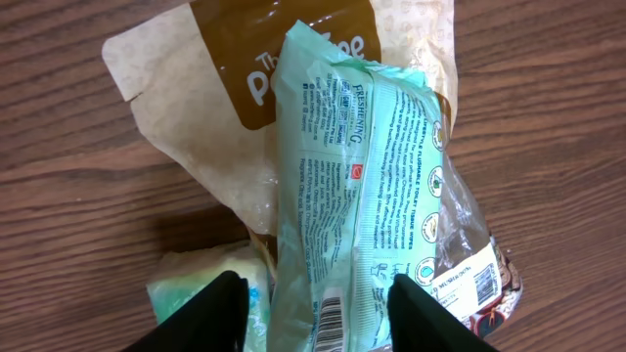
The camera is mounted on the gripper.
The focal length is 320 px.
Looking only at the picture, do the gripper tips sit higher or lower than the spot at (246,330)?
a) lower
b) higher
b
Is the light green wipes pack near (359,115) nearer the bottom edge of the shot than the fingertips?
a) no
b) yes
a
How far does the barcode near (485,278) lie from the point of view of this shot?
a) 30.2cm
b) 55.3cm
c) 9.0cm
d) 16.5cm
d
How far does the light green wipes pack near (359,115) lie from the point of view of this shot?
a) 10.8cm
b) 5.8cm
a
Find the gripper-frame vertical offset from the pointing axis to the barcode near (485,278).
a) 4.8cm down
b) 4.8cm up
a
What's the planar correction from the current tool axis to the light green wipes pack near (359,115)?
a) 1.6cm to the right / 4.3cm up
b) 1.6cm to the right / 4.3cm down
a
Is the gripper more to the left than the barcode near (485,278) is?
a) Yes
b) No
a
